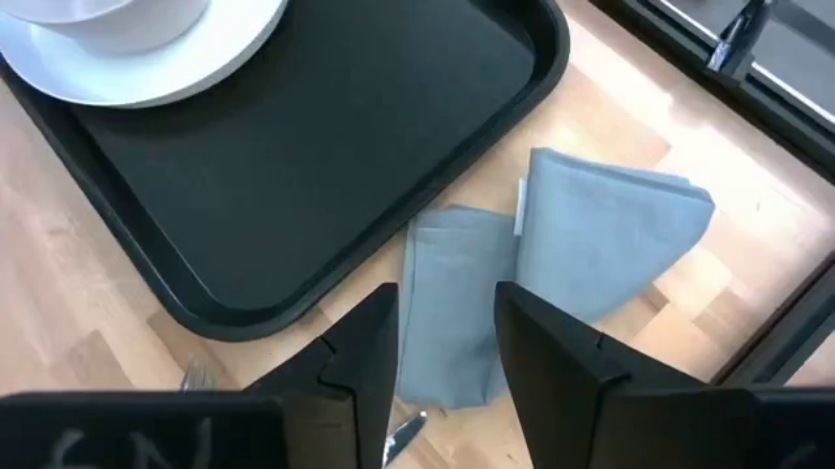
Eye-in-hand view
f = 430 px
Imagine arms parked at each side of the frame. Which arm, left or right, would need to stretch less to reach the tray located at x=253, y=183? left
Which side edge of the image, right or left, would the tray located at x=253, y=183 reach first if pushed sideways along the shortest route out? left
